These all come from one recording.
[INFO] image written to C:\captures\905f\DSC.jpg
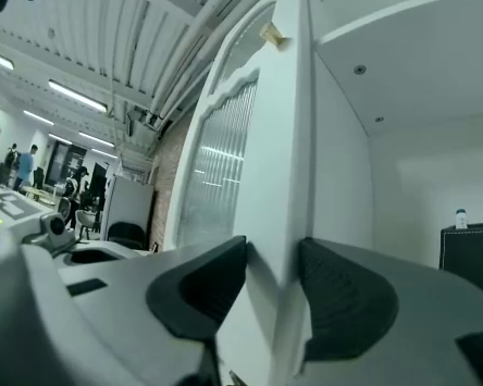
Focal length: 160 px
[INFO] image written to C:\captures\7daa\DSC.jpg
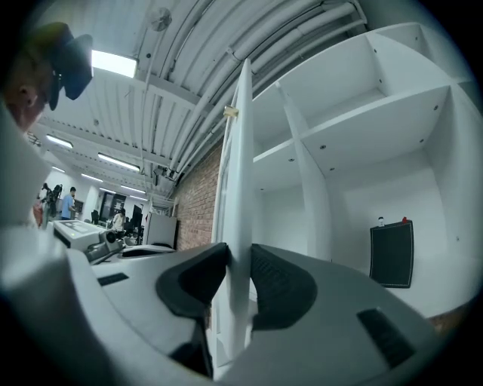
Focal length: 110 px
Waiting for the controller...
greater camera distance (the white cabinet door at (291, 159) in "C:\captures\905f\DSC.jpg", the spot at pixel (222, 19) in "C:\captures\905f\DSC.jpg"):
the spot at pixel (222, 19) in "C:\captures\905f\DSC.jpg"
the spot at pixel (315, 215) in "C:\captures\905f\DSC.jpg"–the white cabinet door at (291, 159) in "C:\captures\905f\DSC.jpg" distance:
4.5 cm
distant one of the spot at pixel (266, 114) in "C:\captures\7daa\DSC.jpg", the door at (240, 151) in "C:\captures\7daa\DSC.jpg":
the spot at pixel (266, 114) in "C:\captures\7daa\DSC.jpg"
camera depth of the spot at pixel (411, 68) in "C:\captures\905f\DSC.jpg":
9.1 cm
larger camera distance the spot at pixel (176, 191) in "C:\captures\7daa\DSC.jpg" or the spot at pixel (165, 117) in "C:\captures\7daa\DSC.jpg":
the spot at pixel (176, 191) in "C:\captures\7daa\DSC.jpg"
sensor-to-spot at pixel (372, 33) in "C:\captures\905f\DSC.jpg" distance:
7.8 cm
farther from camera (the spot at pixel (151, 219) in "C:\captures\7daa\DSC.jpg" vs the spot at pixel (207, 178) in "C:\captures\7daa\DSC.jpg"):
the spot at pixel (151, 219) in "C:\captures\7daa\DSC.jpg"
